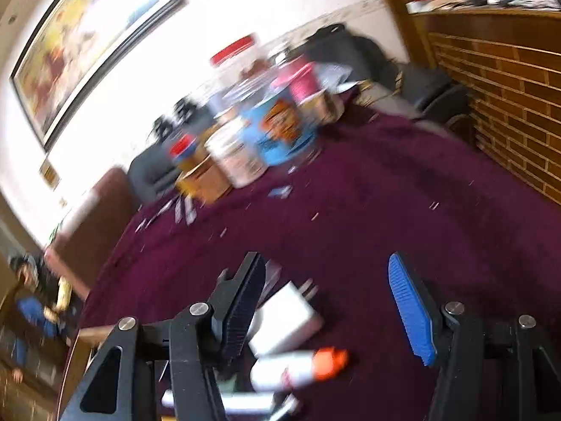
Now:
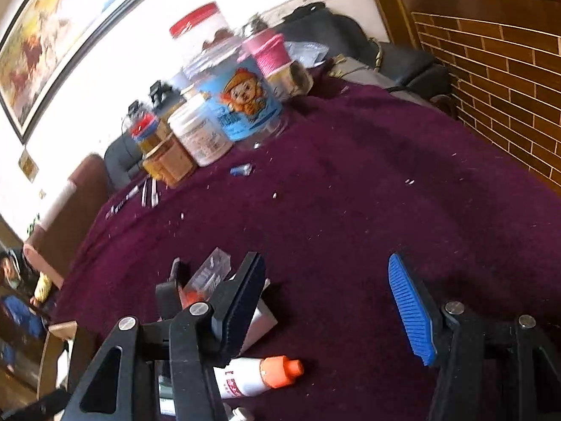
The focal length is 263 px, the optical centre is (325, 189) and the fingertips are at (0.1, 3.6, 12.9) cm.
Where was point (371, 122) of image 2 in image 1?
[399, 152]
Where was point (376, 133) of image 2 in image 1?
[404, 162]
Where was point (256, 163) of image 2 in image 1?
[293, 187]
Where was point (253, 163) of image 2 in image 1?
[291, 186]
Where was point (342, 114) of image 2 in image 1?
[372, 143]
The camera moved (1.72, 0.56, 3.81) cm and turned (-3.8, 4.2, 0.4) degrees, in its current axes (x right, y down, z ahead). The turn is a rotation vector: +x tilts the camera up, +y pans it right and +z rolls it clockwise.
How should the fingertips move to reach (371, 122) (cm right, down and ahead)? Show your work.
In image 1: (399, 152)
Lens distortion: too large to triangulate
Depth by eye ≈ 25.9 cm
Right of the camera ≈ 4.7 cm
Down from the camera ≈ -6.8 cm
From the fingertips = (right, down, depth) - fingertips = (4.7, -6.8, 25.9) - (0.1, 3.6, 12.9) = (4.6, -10.4, 13.0) cm
Would closing now pinch that exact spot? no
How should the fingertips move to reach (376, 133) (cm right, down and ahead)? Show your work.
In image 1: (404, 162)
Lens distortion: too large to triangulate
Depth by eye ≈ 25.3 cm
Right of the camera ≈ 5.1 cm
Down from the camera ≈ -5.5 cm
From the fingertips = (right, down, depth) - fingertips = (5.1, -5.5, 25.3) - (0.1, 3.6, 12.9) = (5.0, -9.1, 12.4) cm
Would closing now pinch that exact spot? no
